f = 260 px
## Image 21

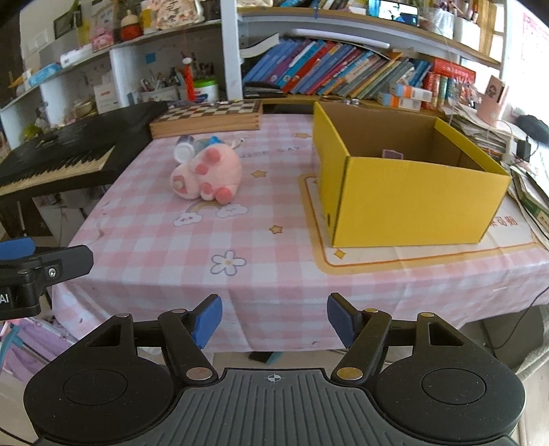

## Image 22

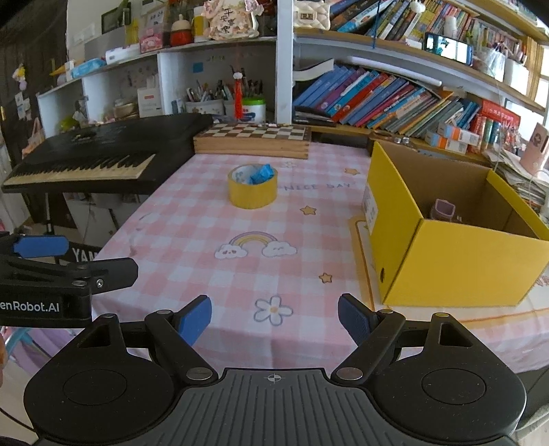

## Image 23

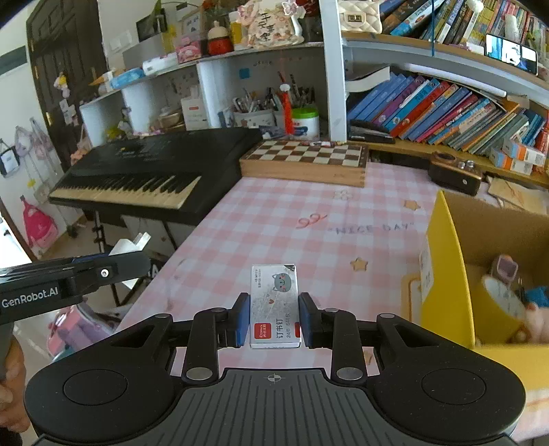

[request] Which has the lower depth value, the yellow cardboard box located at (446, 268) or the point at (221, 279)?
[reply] the yellow cardboard box located at (446, 268)
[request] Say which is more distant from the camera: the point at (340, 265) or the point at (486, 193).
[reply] the point at (486, 193)
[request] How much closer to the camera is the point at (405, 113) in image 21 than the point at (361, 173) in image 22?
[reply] 16.6 centimeters
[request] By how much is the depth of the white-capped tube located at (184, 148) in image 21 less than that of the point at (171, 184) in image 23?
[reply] 24.8 centimeters
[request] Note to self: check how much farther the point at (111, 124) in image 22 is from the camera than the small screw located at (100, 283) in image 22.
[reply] 60.8 centimeters
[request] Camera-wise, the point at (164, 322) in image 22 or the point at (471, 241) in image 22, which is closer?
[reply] the point at (164, 322) in image 22
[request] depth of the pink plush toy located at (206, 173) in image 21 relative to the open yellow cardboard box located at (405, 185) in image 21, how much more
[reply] 10.3 centimeters
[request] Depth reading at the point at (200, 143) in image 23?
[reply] 68.8 centimeters
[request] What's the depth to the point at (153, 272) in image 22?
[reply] 29.6 centimeters
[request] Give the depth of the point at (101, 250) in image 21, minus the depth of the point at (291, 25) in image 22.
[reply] -19.3 centimeters
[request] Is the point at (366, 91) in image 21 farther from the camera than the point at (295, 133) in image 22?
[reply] yes
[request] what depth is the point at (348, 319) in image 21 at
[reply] 10.0 centimeters
